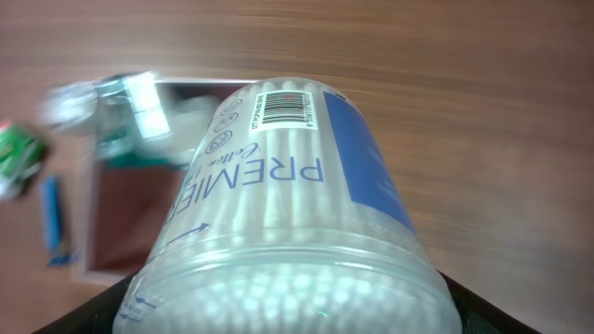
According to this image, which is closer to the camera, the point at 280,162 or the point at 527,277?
the point at 280,162

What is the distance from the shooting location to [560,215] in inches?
12.31

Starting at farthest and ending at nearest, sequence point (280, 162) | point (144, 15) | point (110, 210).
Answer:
point (144, 15) → point (110, 210) → point (280, 162)

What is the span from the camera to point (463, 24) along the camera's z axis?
333mm

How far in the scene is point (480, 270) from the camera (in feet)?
1.052

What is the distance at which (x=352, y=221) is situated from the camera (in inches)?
2.37

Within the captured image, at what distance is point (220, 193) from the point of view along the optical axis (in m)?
0.067

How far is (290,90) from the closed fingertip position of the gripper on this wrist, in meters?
0.062

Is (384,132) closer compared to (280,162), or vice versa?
(280,162)

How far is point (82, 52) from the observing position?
0.393 meters

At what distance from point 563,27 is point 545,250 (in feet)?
0.784

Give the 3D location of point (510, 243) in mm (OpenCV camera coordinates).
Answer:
(231, 83, 318)

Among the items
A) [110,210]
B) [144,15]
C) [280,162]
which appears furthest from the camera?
[144,15]

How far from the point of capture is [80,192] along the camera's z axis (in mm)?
385

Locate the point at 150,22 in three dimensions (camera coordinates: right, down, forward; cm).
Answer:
(-18.4, -18.4, 38.3)

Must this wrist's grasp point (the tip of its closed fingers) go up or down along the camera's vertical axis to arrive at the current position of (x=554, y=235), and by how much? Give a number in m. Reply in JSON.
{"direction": "down", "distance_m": 0.038}

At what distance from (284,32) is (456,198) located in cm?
27.3

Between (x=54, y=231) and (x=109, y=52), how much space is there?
0.241 metres

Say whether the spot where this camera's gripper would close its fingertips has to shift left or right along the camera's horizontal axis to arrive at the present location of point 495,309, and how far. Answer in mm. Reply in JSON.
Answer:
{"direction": "right", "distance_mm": 43}

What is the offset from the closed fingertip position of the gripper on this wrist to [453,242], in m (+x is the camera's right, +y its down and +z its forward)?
(0.173, 0.048, 0.230)

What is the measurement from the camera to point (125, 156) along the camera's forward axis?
9.43 inches

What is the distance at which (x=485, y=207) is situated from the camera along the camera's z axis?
322 mm

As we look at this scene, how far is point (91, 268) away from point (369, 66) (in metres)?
0.356

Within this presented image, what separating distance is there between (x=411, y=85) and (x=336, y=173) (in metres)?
0.307

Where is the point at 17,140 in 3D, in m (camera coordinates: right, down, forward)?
(-0.346, -0.032, 0.372)

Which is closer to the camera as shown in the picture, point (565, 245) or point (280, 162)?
point (280, 162)

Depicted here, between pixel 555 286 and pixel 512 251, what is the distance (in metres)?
0.052
